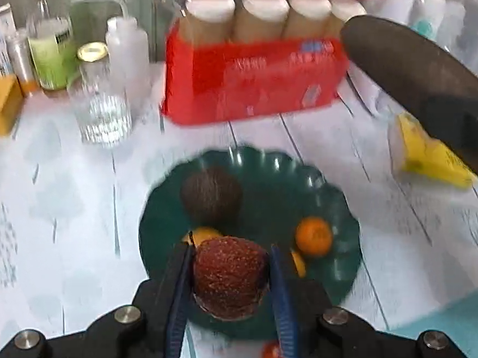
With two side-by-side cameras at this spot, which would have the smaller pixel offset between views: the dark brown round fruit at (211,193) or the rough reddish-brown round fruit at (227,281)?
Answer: The dark brown round fruit.
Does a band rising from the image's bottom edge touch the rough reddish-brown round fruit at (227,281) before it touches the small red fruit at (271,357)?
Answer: No.
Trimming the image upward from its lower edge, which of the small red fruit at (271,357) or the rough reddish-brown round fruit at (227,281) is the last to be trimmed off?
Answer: The rough reddish-brown round fruit.
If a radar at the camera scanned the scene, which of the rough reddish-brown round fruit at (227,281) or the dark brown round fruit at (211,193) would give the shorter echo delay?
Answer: The rough reddish-brown round fruit.
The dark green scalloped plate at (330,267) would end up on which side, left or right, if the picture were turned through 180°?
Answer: Left.
